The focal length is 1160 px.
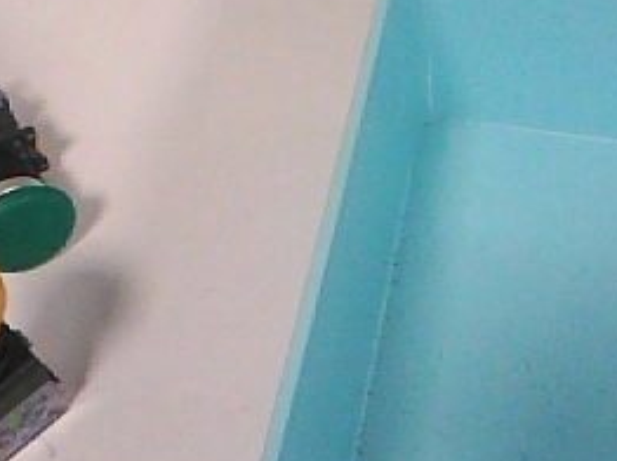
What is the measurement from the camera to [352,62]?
48.7cm

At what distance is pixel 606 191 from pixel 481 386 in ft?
0.31

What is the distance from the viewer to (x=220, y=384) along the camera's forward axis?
0.41m

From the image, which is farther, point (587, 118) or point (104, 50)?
point (104, 50)

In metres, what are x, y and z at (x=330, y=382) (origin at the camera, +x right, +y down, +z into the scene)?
(0.007, 0.044, 0.340)

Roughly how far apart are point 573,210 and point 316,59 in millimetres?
129

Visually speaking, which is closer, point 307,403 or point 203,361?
point 307,403

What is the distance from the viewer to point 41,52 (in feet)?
1.64

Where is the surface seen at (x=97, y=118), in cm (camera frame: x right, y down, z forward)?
(-8.7, -4.6, 47.9)

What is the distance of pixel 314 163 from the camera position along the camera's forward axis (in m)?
0.46

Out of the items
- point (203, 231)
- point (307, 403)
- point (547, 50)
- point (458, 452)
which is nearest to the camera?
point (307, 403)

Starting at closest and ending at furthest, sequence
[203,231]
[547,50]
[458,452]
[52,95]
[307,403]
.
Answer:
1. [307,403]
2. [458,452]
3. [547,50]
4. [203,231]
5. [52,95]

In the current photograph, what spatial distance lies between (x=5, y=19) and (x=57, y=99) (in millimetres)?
54

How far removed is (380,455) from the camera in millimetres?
388

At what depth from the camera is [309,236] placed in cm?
44.3

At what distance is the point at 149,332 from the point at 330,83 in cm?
13.2

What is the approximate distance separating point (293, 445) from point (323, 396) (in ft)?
0.11

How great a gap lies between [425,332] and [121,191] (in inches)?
5.30

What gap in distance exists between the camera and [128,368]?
0.42 meters

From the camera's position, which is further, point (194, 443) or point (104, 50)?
point (104, 50)

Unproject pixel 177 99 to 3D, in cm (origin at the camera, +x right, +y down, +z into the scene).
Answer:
(-5.4, -5.4, 48.2)

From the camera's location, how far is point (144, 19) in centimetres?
50.7

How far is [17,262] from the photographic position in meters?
0.44
